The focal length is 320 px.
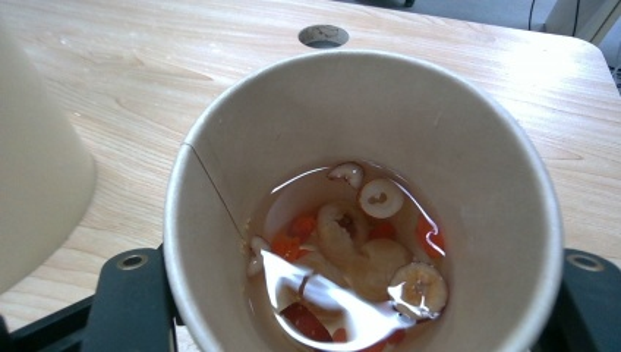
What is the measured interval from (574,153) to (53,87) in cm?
39.5

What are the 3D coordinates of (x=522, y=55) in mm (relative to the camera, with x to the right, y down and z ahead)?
(194, -110, 288)

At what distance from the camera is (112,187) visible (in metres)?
0.192

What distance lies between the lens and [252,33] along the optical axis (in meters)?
0.317

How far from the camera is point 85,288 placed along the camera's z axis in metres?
0.152

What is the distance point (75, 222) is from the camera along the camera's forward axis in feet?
0.567

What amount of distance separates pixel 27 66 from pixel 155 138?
8.1cm

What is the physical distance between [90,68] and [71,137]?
0.140 m

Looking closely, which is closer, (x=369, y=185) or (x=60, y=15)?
(x=369, y=185)

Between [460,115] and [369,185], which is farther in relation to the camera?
[369,185]

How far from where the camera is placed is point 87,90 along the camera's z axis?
257mm

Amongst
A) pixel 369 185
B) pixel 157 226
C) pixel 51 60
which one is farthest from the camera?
pixel 51 60

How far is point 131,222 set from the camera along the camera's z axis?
17.6cm

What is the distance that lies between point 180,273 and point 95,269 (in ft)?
0.427

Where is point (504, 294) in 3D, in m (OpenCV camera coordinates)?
(0.042, 0.025, 0.068)

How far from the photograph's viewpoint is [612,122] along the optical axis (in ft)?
0.751

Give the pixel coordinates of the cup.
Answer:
(366, 132)

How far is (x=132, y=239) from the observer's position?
6.66 inches
